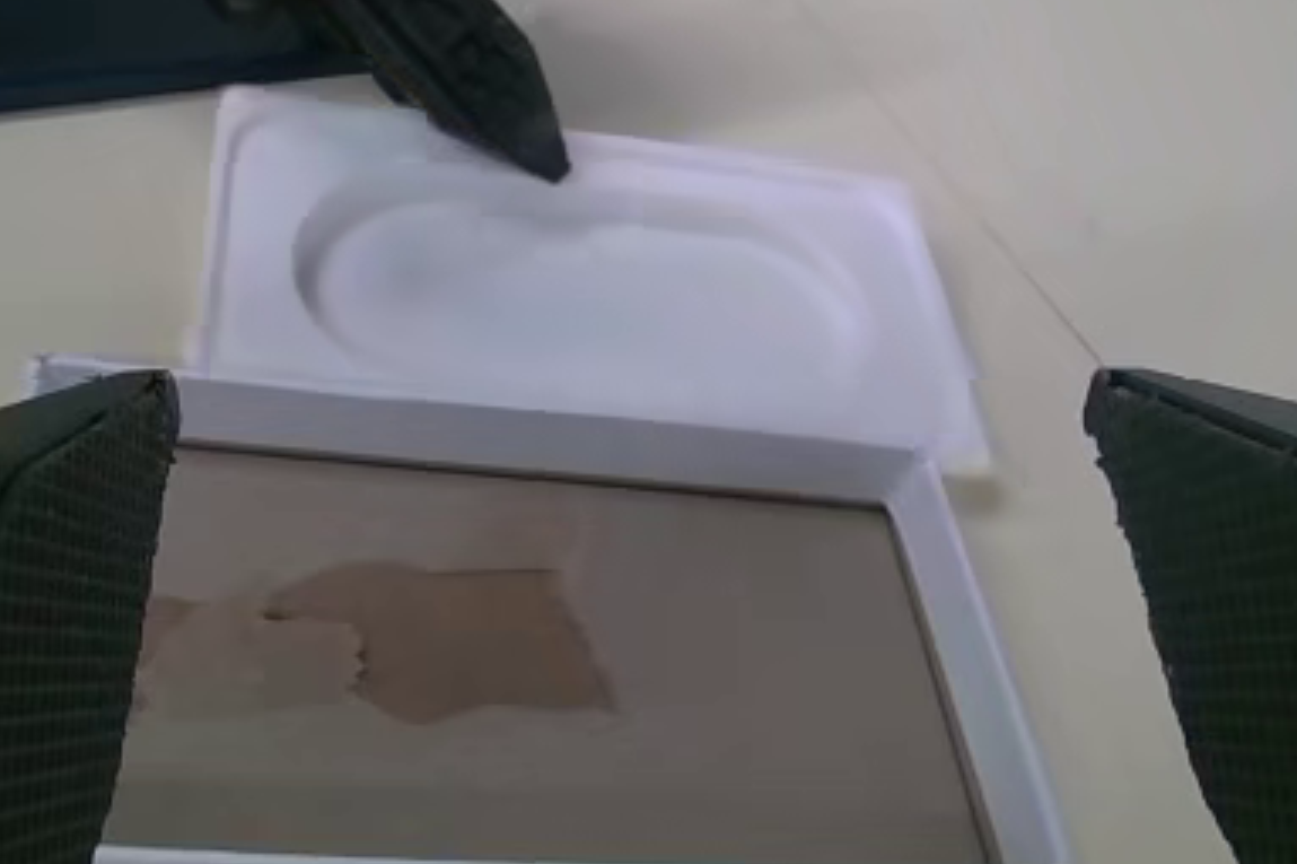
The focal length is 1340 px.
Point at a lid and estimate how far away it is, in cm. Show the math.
Position in the image: (706, 289)
Edge pixels: (212, 229), (954, 327)
Span in pixels = √((954 - 212)² + (327 - 229)²) = 748 px
Physical span ≈ 17.7 cm
Distance = focal length × physical span / span in pixels = 1340 × 17.7 / 748 = 31.7 cm
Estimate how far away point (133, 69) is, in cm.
33.0
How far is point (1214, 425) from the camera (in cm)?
8.6
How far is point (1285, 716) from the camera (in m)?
0.077
